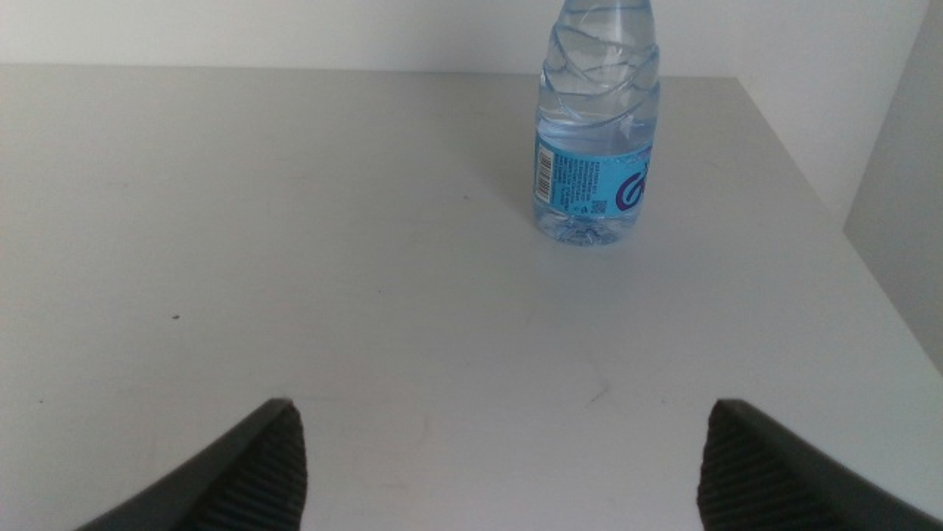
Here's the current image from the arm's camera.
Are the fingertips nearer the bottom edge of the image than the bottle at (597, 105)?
yes
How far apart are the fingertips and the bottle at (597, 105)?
25.3 cm
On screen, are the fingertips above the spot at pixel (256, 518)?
yes
